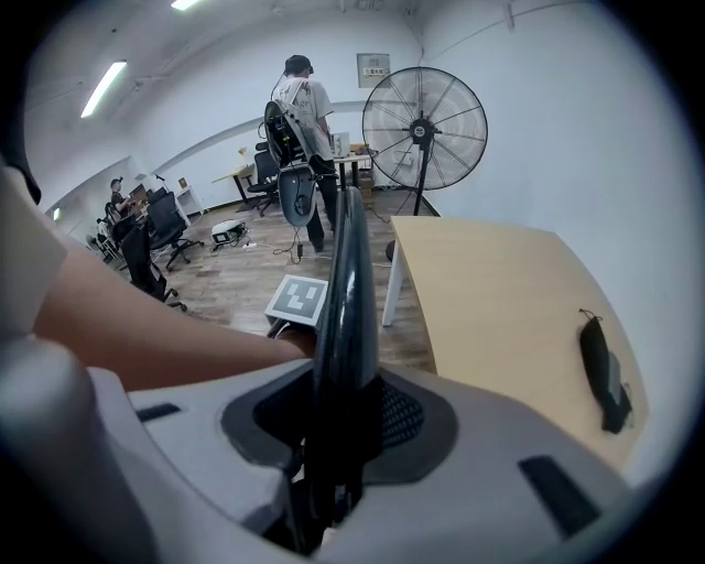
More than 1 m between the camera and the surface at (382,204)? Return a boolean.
True
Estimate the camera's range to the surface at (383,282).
1.40 m
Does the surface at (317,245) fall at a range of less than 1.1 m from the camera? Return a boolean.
False
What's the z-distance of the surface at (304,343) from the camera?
0.20 m
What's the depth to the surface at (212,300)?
1.42 m
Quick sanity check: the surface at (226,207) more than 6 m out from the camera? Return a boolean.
False
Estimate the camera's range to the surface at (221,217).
2.82 m
